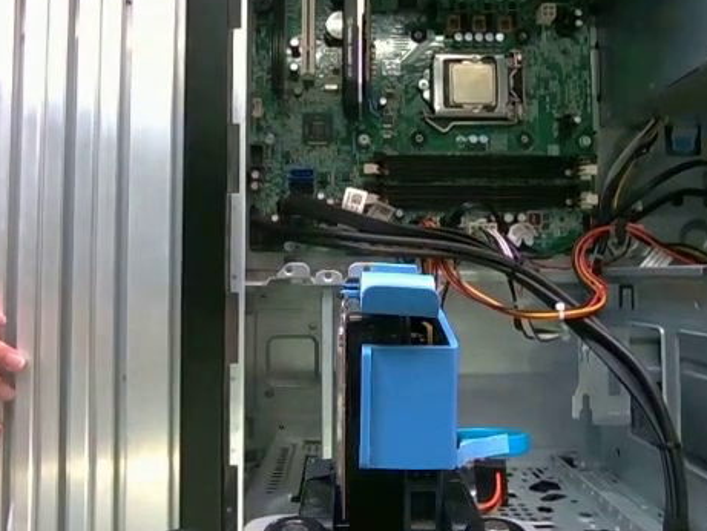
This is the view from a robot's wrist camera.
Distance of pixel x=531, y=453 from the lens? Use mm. Estimated at 435 millimeters.
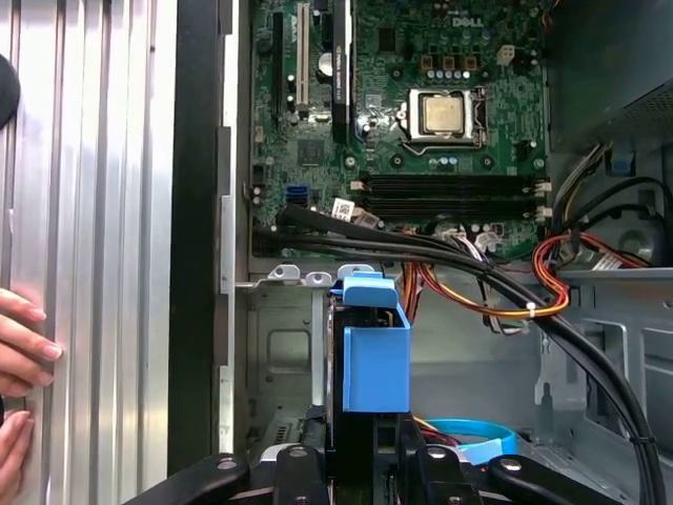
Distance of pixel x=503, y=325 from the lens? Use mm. Estimated at 310 millimeters.
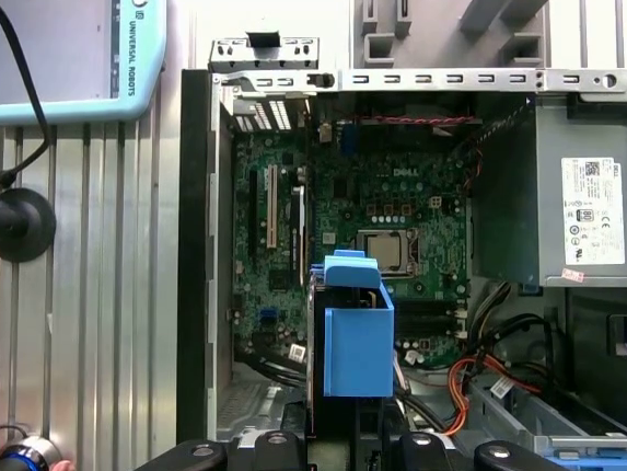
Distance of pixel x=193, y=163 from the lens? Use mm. Estimated at 305 millimeters.
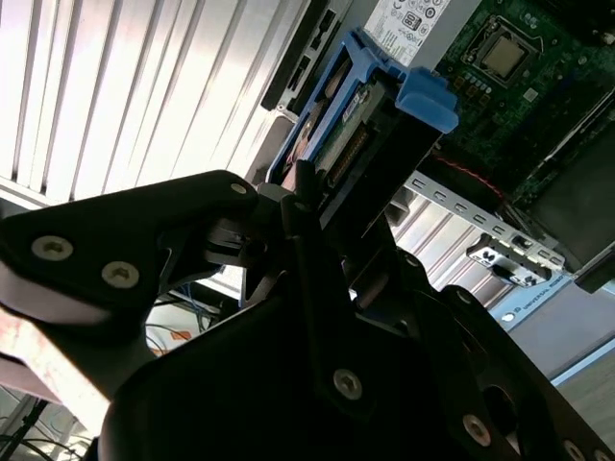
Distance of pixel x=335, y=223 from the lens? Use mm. Estimated at 134 millimeters.
